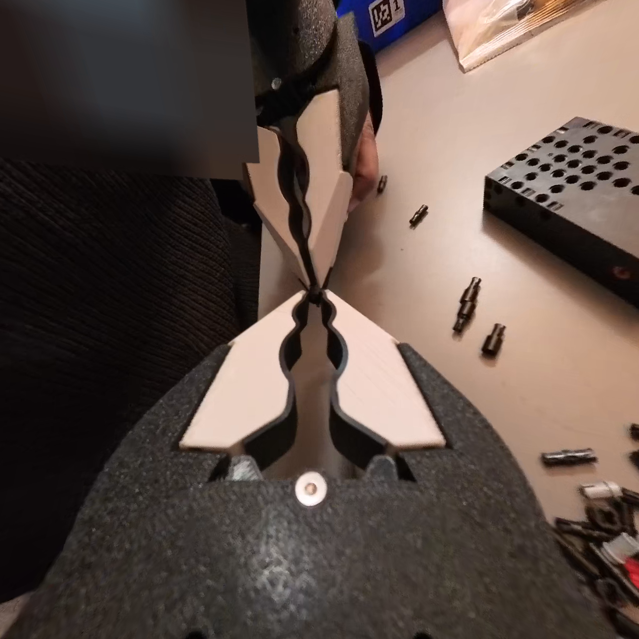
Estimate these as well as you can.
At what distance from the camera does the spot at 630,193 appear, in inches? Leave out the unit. 4.8
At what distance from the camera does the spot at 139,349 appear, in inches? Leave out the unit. 7.4
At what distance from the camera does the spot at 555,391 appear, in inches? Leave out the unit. 4.7
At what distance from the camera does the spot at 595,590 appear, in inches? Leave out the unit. 3.5
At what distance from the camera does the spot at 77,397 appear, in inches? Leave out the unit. 6.2
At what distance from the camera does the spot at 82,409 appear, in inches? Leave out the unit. 6.3
